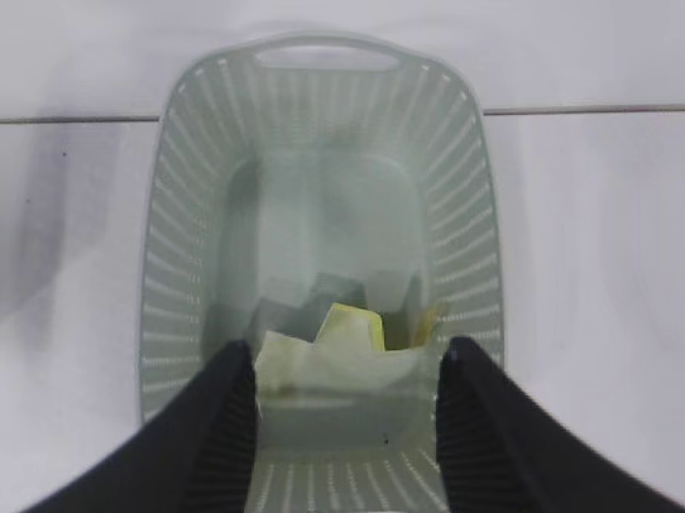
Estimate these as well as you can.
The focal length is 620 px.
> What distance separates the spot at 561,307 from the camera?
About 36.7 cm.
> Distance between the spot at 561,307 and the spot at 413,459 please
About 12.6 cm.
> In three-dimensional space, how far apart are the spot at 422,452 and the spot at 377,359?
About 5.6 cm.
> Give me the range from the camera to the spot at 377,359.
About 35.5 cm.
